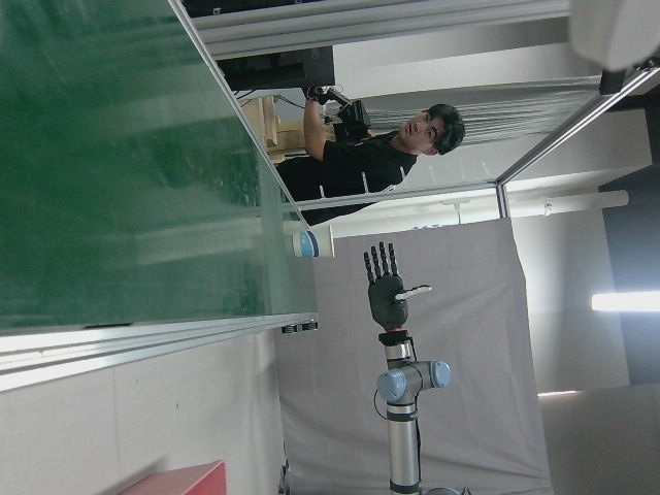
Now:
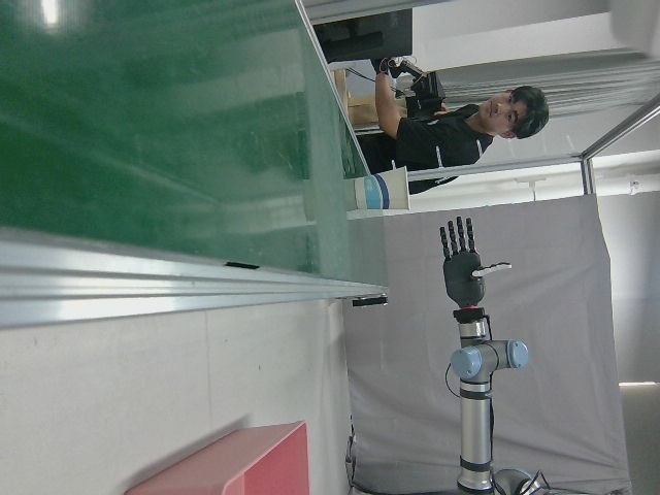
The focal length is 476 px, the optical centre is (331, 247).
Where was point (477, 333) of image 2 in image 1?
[403, 355]
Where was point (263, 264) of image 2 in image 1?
[142, 316]
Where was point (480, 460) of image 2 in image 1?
[408, 482]
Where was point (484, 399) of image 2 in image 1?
[409, 421]
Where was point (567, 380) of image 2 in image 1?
[491, 395]
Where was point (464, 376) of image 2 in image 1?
[390, 399]
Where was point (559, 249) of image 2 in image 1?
[479, 269]
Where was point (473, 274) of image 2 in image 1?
[396, 298]
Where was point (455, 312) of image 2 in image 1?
[380, 336]
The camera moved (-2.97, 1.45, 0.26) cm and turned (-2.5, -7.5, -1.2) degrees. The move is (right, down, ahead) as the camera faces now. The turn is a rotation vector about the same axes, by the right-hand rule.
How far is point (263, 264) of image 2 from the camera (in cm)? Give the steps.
Same point in image 1: (142, 316)
Lens distortion: small
Corrected for the turn = (142, 316) rotated by (2.5, 7.5, 1.2) degrees = (211, 289)
Parallax in x = 211 - 263 = -52 px
Pixels from centre = 211 - 331 = -120 px
Depth = (focal length × move right - pixels from centre × move ahead) / parallax = (476 × (-2.97) - (-120) × 0.26) / (-52) = (-1413.72 - (-31.2)) / (-52) = -1382.52 / (-52) = 26.6 cm
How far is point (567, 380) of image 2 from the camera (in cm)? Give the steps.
Same point in image 1: (491, 395)
Lens distortion: small
Corrected for the turn = (491, 395) rotated by (2.5, 7.5, 1.2) degrees = (558, 384)
Parallax in x = 558 - 567 = -9 px, too small to triangulate
Depth ≈ 165.9 cm
